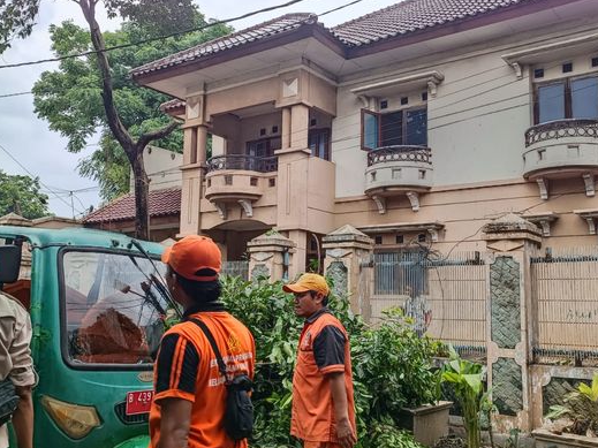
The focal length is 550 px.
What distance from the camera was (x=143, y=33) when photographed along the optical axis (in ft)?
68.9

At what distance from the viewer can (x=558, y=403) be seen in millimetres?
6095

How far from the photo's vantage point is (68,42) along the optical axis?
22085 mm

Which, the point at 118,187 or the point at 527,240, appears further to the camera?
the point at 118,187

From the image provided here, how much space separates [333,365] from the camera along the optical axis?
3.39m

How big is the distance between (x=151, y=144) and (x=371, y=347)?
59.7ft

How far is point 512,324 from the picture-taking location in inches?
257

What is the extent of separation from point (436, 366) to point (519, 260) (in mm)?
1796

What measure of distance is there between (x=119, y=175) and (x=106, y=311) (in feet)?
69.2

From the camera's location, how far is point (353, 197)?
14.5 m

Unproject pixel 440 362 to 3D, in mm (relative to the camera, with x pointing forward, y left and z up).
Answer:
(7196, -1890, -1842)

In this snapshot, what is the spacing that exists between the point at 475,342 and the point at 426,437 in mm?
1938

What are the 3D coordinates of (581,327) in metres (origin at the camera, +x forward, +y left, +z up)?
(6.35, -3.37, -1.24)

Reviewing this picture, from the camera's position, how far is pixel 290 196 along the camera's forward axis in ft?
46.3

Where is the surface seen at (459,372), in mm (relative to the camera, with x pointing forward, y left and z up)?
(6355, -1890, -1753)

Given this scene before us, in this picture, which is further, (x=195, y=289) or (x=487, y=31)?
(x=487, y=31)

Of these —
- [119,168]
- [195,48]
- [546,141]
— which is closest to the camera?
[546,141]

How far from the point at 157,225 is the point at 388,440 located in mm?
14734

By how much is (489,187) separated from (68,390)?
425 inches

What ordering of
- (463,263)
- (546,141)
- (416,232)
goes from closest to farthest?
(463,263), (546,141), (416,232)

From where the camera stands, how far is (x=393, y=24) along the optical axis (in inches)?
581

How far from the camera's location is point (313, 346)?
11.5ft

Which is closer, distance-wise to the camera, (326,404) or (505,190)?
(326,404)
